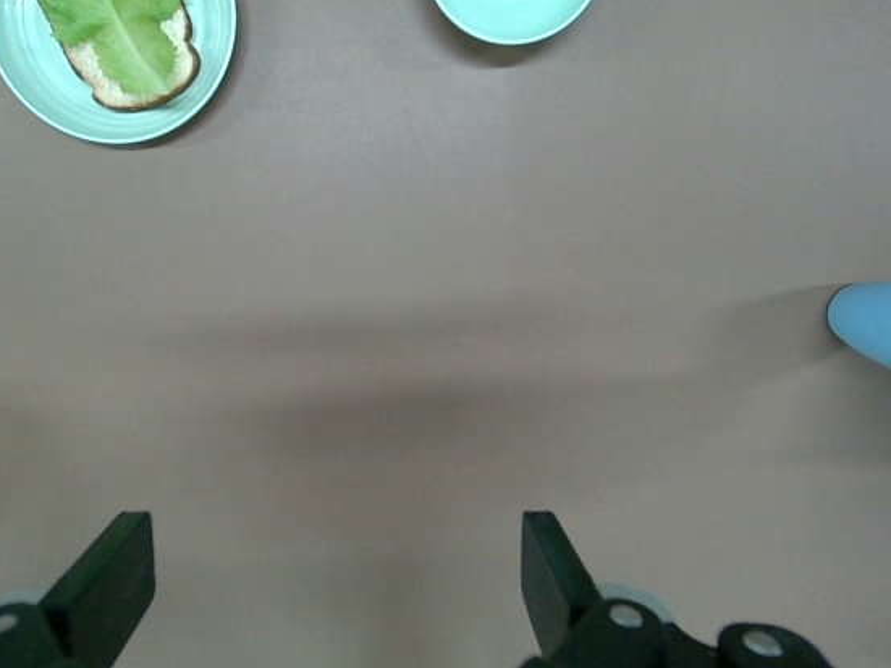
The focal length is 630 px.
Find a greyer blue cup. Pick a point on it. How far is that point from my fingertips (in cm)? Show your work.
Where the fingertips would meet: pixel (339, 525), depth ~ 16.4 cm
Greyer blue cup: pixel (861, 309), depth ~ 51.4 cm
Ahead = object depth - fingertip depth = 51.4 - 16.4 = 35.0 cm
Right of the fingertips ~ 41.0 cm
Down from the fingertips ~ -4.4 cm
Total distance = sqrt(ahead**2 + right**2 + down**2) = sqrt(35.0**2 + 41.0**2 + (-4.4)**2) = 54.1 cm
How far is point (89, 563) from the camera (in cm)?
12.4
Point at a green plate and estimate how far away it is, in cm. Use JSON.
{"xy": [34, 67], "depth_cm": 50.2}
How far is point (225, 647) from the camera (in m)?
0.608
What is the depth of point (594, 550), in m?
0.592
